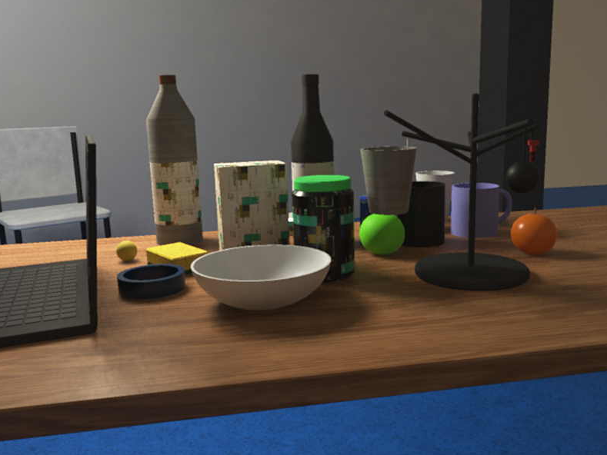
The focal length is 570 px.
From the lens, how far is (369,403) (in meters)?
1.761

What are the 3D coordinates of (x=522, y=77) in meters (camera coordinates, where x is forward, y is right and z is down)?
(2.348, 0.900, -0.617)

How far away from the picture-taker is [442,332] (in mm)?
619

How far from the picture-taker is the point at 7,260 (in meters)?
1.003

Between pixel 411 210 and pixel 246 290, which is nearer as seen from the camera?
pixel 246 290

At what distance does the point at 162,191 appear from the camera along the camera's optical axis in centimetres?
104.7

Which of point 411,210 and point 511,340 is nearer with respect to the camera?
point 511,340

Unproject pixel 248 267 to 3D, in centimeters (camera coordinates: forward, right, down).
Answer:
(80.8, -7.7, 5.7)

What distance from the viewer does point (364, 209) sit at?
1012 mm

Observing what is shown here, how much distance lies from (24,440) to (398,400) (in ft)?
3.598

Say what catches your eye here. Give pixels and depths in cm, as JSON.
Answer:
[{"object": "box", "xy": [251, 204], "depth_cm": 88.6}, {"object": "laptop", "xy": [52, 287], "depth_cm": 78.8}, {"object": "bottle", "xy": [174, 167], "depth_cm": 103.7}, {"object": "mug", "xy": [482, 209], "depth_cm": 104.1}]

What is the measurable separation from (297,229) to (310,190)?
0.201ft

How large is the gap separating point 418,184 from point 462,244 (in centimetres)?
13.9

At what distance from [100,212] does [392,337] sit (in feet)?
7.474

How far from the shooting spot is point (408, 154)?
78.6 cm

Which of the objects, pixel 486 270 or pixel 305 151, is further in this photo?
pixel 305 151

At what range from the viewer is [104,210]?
106.08 inches

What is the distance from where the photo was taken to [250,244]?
0.898m
